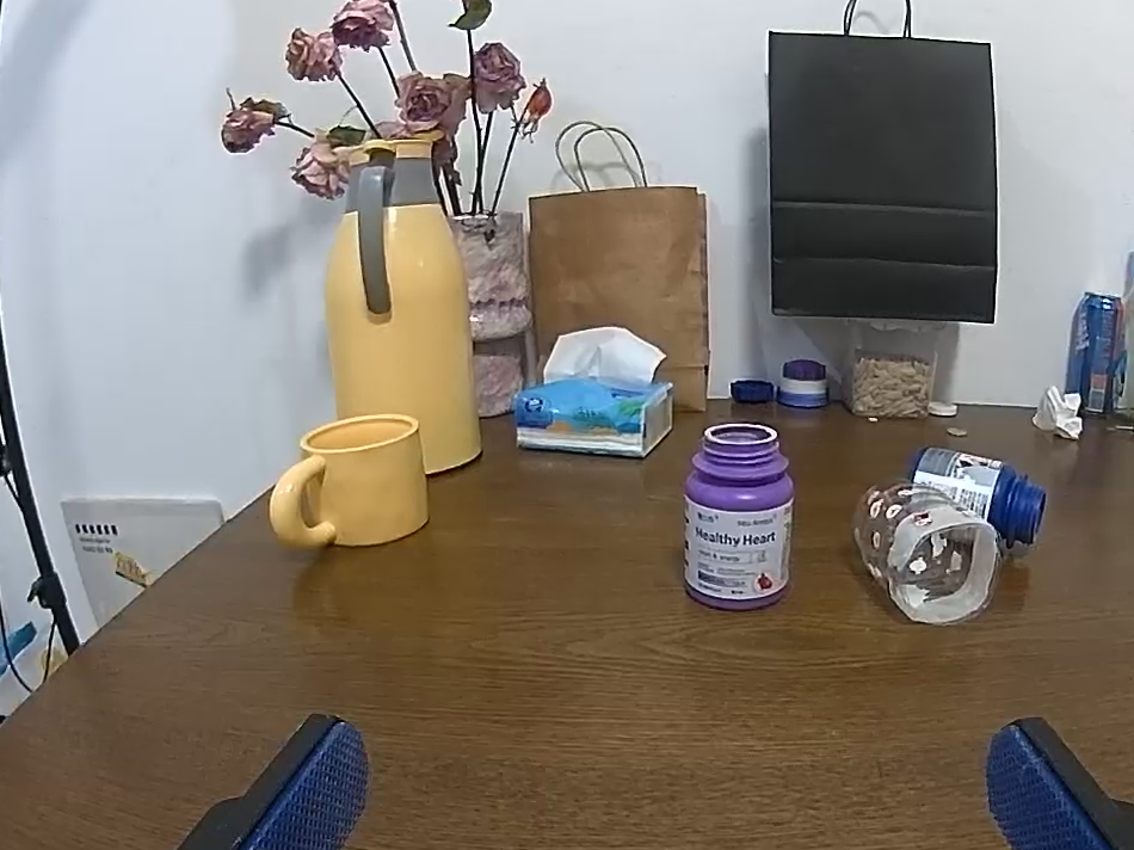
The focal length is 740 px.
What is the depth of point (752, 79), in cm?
76.9
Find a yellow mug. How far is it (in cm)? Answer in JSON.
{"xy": [352, 480], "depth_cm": 48.8}
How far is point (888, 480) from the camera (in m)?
0.632
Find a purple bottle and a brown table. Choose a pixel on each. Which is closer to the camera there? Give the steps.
Purple bottle: pixel (737, 516), depth ≈ 40.0 cm
Brown table: pixel (680, 764), depth ≈ 30.3 cm
Compare the depths: 30.3 < 40.0
Closer to the camera: brown table
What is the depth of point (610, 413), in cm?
67.4
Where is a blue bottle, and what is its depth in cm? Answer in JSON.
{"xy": [985, 486], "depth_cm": 46.6}
